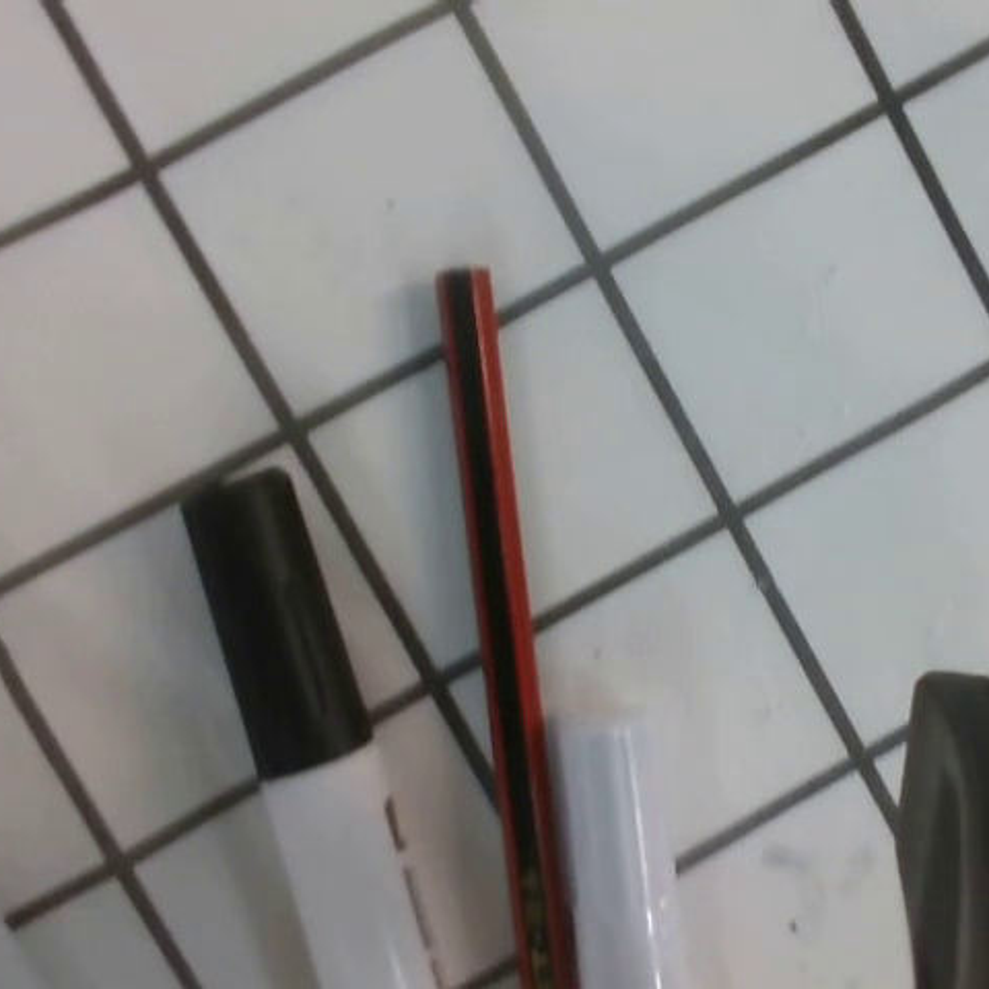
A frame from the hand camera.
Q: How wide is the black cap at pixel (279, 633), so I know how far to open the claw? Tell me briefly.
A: The black cap at pixel (279, 633) has a width of 14 mm.
